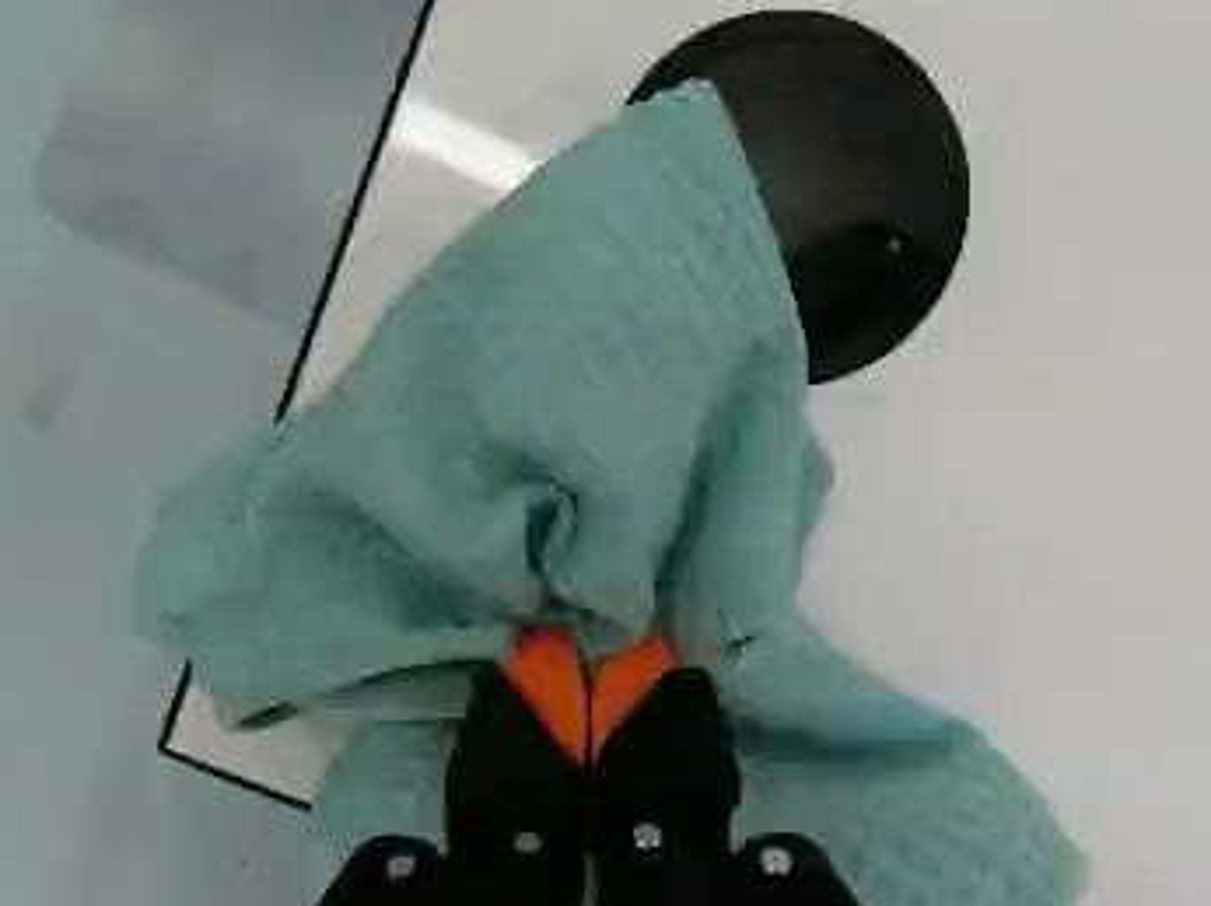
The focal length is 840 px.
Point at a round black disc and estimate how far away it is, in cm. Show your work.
Location: (855, 155)
Opposite edges: (738, 19), (922, 312)
Apparent size = sqrt((922 - 738)**2 + (312 - 19)**2) = 346 px
Real size ~ 8.4 cm
Distance = focal length * real size / apparent size = 840 * 8.4 / 346 = 20.4 cm
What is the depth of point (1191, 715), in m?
0.22
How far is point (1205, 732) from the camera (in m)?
0.22
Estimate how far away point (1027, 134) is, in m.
0.20
